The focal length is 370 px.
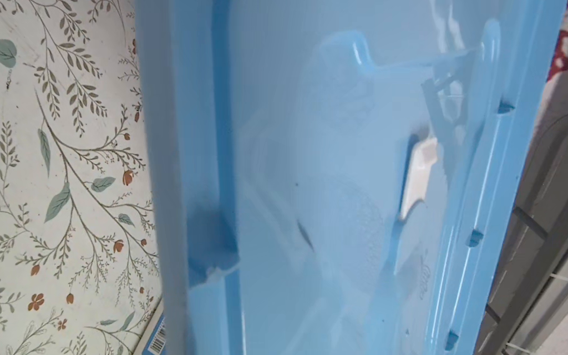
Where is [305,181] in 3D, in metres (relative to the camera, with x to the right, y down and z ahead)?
(0.005, 0.001, 0.113)

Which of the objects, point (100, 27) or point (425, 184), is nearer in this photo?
point (425, 184)

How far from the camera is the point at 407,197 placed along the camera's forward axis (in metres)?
0.177

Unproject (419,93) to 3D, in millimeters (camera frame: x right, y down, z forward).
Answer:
(47, -29, 160)

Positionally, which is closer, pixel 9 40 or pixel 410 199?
pixel 410 199

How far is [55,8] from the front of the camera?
0.897 feet

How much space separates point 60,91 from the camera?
0.940 feet

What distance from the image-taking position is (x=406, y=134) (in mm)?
162

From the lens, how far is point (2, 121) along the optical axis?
9.66 inches

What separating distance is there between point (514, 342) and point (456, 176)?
1.809 ft

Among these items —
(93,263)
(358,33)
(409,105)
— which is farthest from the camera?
(93,263)

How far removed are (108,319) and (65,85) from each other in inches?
9.75

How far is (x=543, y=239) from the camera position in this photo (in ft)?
1.237

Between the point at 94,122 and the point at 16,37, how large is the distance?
9.4cm

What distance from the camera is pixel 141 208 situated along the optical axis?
0.400m

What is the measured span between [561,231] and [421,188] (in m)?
0.219

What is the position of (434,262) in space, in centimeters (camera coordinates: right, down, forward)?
(7.7, 4.4, 22.9)

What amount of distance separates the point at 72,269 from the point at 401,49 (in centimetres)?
33.0

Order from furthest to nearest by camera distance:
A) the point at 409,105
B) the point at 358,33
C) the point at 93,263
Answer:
the point at 93,263
the point at 409,105
the point at 358,33

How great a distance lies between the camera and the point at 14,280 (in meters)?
0.270

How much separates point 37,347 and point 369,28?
368 millimetres

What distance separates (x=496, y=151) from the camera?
23.0 centimetres

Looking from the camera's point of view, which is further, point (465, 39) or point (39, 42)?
point (39, 42)
